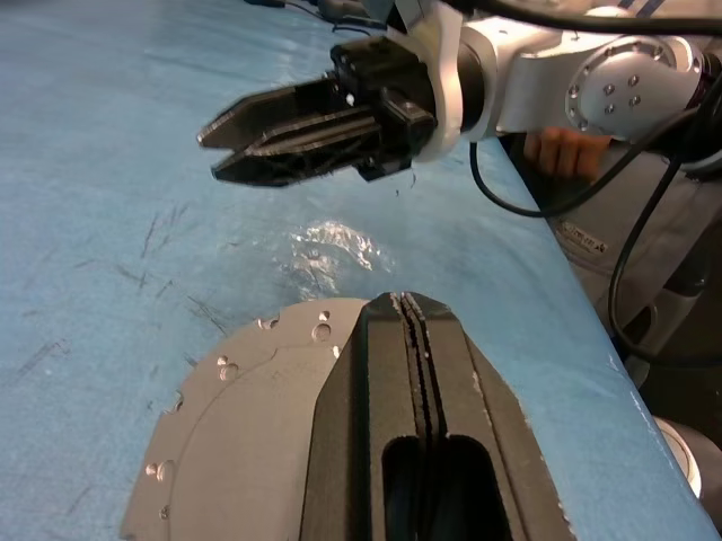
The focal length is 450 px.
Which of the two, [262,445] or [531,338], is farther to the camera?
[531,338]

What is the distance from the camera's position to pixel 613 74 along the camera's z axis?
0.215 metres

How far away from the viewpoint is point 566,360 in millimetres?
252

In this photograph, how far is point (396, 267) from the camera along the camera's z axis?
28.2 cm

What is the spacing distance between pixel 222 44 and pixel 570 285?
1.679 feet

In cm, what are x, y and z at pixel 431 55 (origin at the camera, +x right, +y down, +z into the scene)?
(3.1, -9.4, 18.9)

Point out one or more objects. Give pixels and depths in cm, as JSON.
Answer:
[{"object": "lid", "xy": [227, 452], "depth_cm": 9.0}]

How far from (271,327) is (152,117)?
316 millimetres

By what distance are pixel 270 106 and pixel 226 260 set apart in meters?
0.089

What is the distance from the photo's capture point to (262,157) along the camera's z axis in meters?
0.173

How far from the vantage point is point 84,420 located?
0.545 feet

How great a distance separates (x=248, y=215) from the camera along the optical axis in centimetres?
28.9

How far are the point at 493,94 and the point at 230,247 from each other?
166 millimetres

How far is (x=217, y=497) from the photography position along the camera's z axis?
0.291 ft

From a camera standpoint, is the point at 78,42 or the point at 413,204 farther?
the point at 78,42

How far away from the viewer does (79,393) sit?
17.4 cm

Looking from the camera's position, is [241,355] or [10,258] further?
[10,258]

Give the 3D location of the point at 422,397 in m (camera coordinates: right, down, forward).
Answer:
(0.010, 0.019, 0.069)
